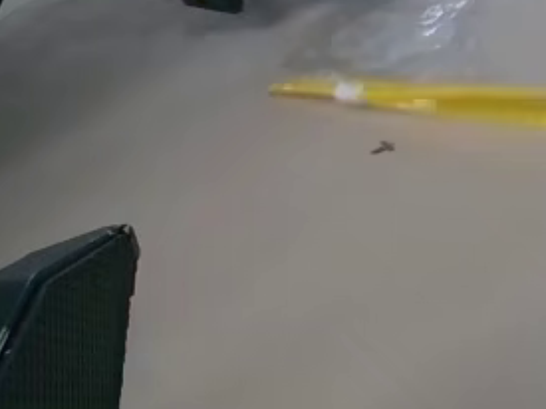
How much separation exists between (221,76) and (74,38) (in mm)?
102

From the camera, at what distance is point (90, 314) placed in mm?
88

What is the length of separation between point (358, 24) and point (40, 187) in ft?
0.48

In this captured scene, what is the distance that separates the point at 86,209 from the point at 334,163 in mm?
97

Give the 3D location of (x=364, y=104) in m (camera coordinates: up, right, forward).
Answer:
(0.038, 0.035, 0.294)

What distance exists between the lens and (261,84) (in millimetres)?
322

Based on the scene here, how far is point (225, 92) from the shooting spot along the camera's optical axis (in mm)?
326

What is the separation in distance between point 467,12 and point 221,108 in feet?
0.35

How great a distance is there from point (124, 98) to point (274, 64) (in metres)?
0.07

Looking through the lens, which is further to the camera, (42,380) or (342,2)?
(342,2)

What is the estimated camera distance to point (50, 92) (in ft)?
1.20

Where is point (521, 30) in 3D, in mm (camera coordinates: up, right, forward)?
(66, 95, 292)

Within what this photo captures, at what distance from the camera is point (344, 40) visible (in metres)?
0.33

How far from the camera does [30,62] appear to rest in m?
0.39

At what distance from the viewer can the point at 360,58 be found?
0.31 metres

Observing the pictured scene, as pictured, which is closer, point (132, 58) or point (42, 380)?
point (42, 380)

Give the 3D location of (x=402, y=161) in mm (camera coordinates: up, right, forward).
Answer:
(15, 44, 265)

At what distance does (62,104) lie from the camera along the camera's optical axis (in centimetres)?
35.7

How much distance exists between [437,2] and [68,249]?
0.26m

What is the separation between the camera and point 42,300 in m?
0.08
